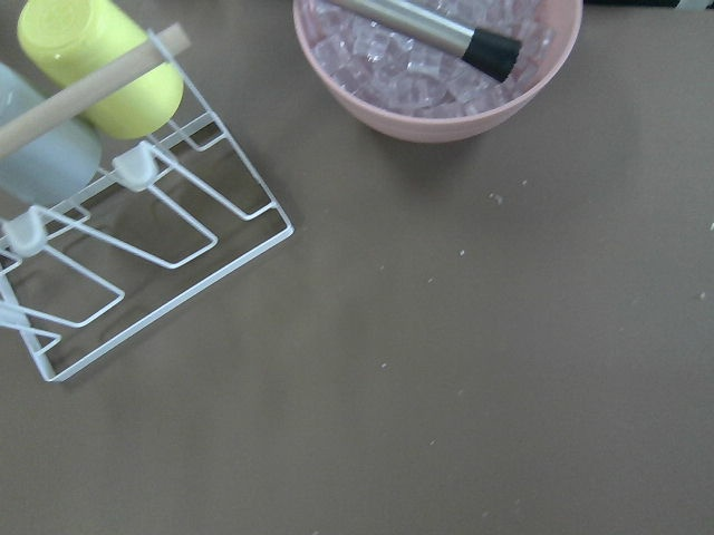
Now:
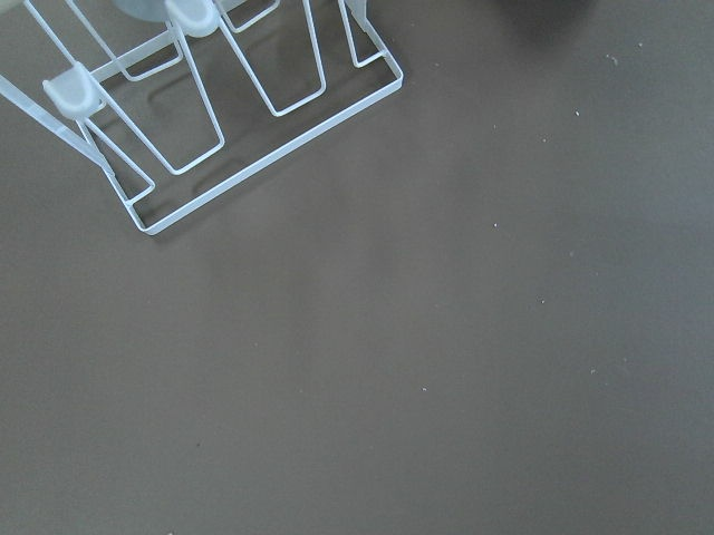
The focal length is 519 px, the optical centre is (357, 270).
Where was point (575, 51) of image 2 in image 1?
[459, 192]
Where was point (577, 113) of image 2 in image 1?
[462, 252]
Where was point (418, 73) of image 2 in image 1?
[310, 219]
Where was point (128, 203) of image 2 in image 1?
[37, 354]
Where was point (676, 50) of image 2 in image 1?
[560, 186]
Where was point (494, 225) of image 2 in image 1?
[380, 367]
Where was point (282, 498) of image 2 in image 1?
out of view
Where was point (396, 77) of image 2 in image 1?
[287, 225]
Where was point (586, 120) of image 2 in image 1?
[470, 260]
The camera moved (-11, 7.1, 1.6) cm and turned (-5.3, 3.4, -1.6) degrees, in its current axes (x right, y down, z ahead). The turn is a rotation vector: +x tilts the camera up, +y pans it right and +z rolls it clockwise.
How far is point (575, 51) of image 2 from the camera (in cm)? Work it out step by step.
Match in image 1: (459, 192)
Lens distortion: small
Corrected for the turn = (459, 192) rotated by (5.3, -3.4, 1.6) degrees = (432, 146)
Shift in x = 432 − 575 = -143 px
Pixels from centre = 432 − 357 = 75 px
Depth = (focal length × move right − pixels from centre × move ahead) / shift = (519 × (-11) − 75 × 1.6) / (-143) = (-5709 − 120) / (-143) = -5829 / (-143) = 40.8 cm
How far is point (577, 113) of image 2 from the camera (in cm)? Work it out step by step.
Match in image 1: (462, 252)
Lens distortion: small
Corrected for the turn = (462, 252) rotated by (5.3, -3.4, 1.6) degrees = (432, 207)
Shift in x = 432 − 577 = -145 px
Pixels from centre = 432 − 357 = 75 px
Depth = (focal length × move right − pixels from centre × move ahead) / shift = (519 × (-11) − 75 × 1.6) / (-145) = (-5709 − 120) / (-145) = -5829 / (-145) = 40.2 cm
